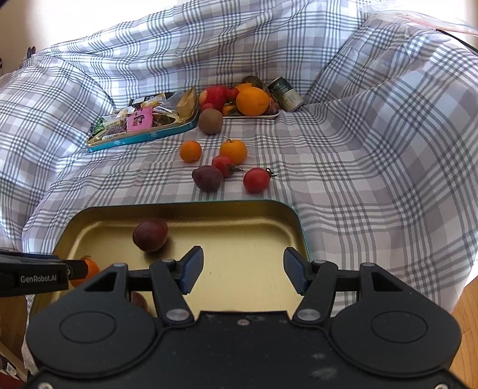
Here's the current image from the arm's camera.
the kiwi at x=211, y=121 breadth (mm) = 54
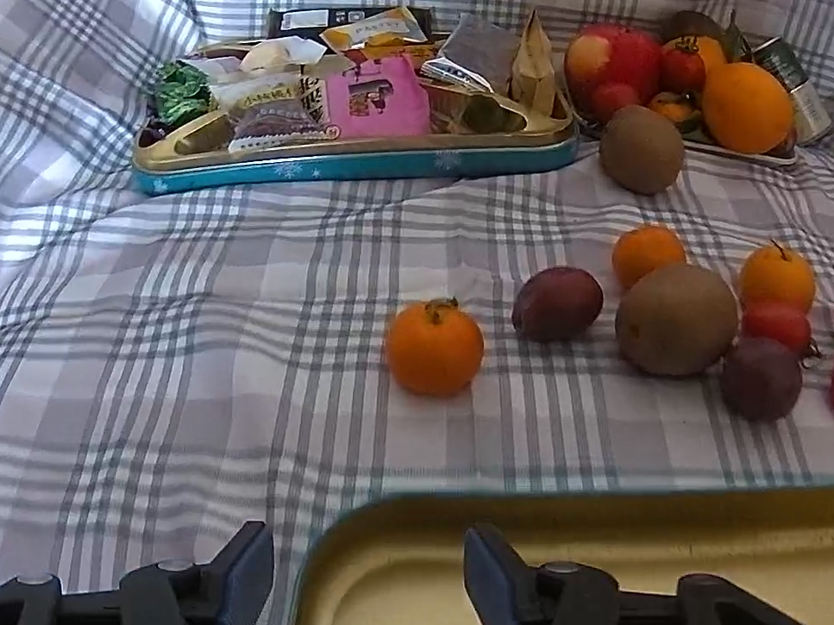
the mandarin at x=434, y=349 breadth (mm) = 43
